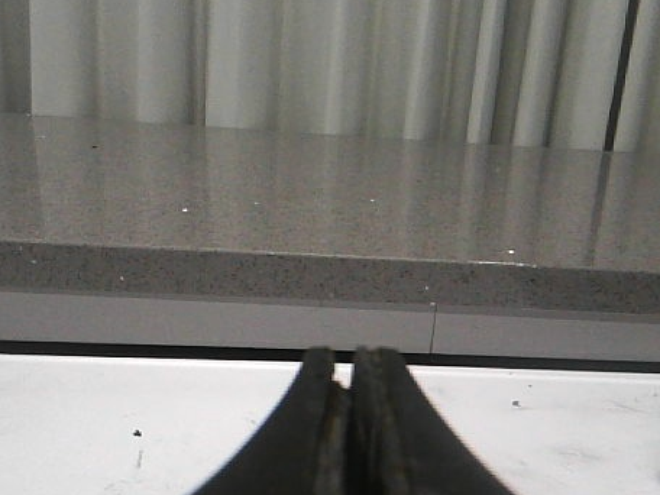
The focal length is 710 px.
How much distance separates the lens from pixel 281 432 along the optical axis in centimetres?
9.1

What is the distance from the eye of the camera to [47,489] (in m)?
0.431

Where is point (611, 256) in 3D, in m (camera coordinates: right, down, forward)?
(0.245, 0.008, 0.611)

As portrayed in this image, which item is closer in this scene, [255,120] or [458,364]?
[458,364]

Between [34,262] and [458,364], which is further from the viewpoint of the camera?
[458,364]

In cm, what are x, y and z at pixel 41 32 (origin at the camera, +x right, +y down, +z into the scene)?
(-43.7, -32.6, 109.9)

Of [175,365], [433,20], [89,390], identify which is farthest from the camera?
[433,20]

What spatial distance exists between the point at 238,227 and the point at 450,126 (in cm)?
67.3

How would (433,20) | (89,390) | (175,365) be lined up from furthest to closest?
(433,20) → (175,365) → (89,390)

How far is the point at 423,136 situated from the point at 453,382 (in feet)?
2.216

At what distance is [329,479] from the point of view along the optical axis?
3.18 inches

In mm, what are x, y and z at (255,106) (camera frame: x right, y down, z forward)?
(-122, -232, 1169)

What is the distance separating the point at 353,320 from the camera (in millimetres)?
598

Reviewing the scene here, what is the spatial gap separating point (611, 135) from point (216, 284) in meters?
0.882

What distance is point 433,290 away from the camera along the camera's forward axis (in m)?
0.585

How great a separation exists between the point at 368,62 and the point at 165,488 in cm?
88.1

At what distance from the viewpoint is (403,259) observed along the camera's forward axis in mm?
577

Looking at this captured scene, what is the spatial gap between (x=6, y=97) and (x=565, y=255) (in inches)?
36.76

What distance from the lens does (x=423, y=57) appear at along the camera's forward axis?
1136 mm

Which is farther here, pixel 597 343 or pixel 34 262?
pixel 597 343

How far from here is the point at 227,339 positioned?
0.605m

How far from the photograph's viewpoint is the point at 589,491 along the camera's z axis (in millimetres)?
452

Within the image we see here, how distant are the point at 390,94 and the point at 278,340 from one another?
0.686 metres
